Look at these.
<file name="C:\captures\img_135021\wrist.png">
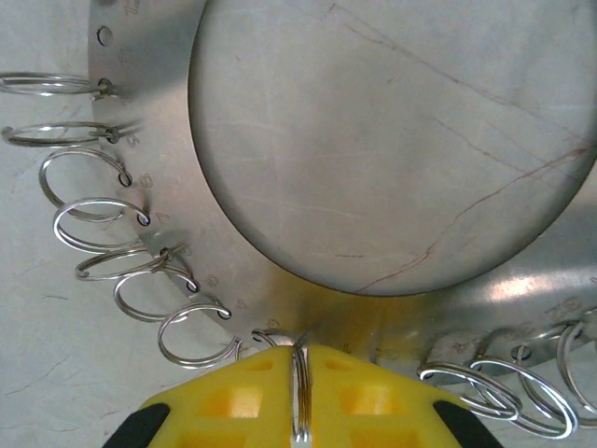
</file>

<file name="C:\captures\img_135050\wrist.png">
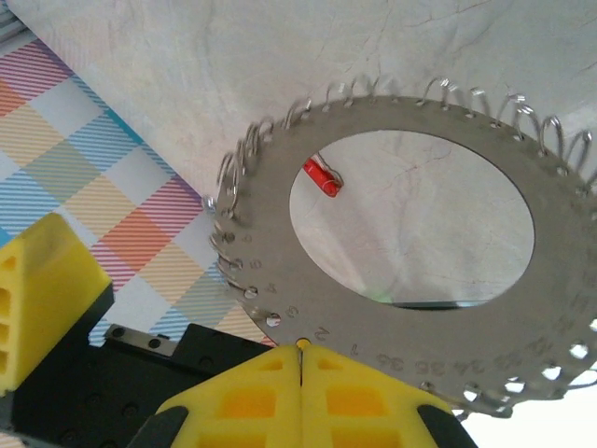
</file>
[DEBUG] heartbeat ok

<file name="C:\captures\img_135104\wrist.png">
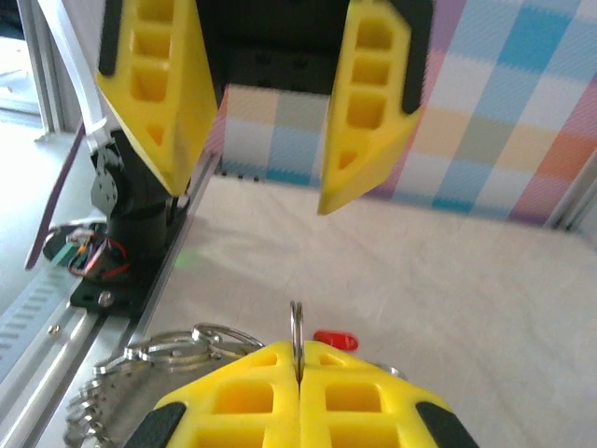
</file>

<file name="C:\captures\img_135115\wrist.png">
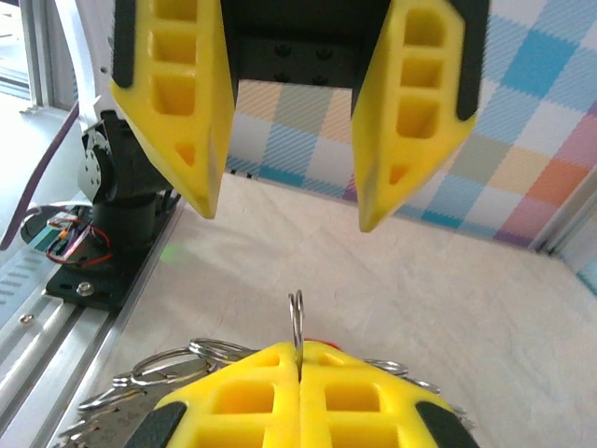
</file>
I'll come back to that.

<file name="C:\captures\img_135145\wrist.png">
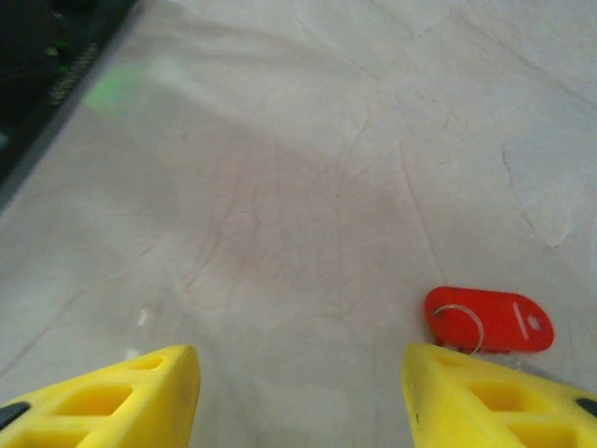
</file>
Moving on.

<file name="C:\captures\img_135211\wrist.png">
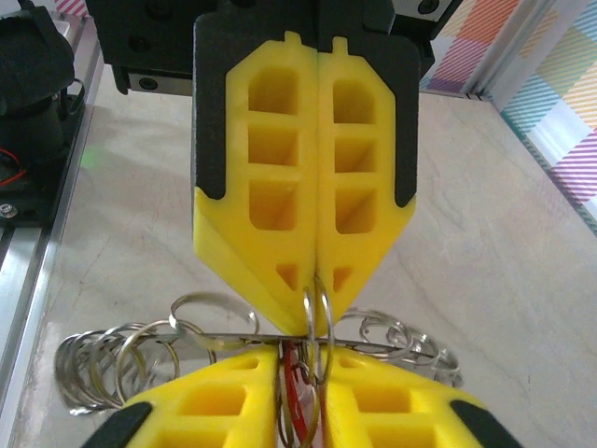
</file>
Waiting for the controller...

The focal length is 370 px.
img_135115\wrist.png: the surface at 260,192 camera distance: 59.3 cm.
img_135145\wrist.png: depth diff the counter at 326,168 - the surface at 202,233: 2.4 cm.
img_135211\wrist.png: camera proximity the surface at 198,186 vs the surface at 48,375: The surface at 198,186.
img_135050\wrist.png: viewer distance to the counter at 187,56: 36.6 cm.
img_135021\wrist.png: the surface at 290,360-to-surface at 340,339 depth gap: 2.0 cm.
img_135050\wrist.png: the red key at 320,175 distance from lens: 35.8 cm.
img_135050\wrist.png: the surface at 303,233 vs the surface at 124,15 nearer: The surface at 124,15.
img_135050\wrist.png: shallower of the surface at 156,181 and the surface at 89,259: The surface at 89,259.
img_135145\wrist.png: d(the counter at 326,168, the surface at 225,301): 7.7 cm.
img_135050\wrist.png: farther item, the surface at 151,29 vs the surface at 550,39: The surface at 151,29.
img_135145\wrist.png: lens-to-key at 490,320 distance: 12.6 cm.
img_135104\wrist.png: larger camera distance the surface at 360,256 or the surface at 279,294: The surface at 360,256.
